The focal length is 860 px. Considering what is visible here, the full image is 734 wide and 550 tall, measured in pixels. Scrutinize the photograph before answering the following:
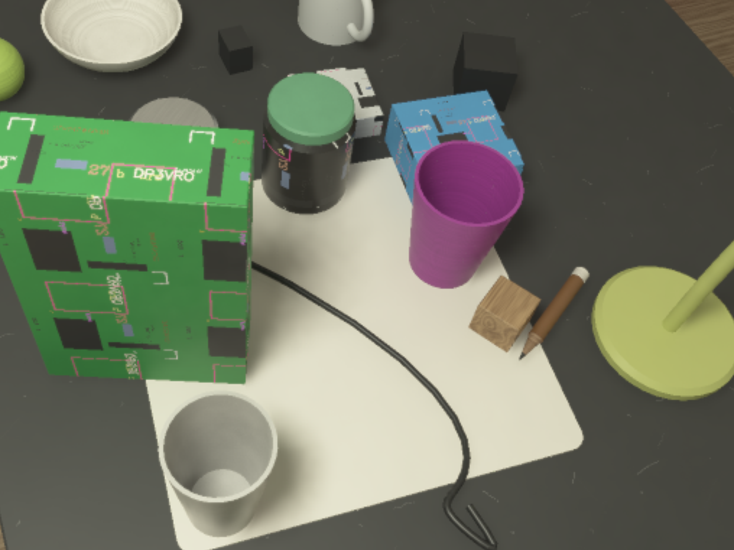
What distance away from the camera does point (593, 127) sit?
0.905 metres

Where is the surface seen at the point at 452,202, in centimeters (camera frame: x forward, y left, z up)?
(76.8, -7.6, 6.4)

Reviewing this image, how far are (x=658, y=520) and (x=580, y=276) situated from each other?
0.216 meters

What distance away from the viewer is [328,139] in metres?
0.712

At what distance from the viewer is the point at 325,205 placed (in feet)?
2.578

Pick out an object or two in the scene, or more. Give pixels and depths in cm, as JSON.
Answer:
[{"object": "cube", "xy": [486, 67], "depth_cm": 85.8}, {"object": "cup", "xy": [218, 459], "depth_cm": 63.9}, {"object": "bowl", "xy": [111, 20], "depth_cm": 90.1}, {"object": "box", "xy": [126, 243], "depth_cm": 52.9}]

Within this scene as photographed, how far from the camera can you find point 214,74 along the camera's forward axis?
882mm

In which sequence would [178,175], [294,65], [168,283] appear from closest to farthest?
[178,175], [168,283], [294,65]

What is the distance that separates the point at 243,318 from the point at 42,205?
0.165 metres

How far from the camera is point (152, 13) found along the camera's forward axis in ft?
2.954

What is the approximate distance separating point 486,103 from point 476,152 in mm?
127

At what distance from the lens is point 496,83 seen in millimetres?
868

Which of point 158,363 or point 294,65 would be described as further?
point 294,65

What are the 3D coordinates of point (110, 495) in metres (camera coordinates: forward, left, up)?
(0.636, 0.188, -0.162)

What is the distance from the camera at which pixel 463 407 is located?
70.8 centimetres

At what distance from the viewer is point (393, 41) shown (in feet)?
3.089

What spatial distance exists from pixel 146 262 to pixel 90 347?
0.131 metres

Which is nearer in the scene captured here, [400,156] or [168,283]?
[168,283]
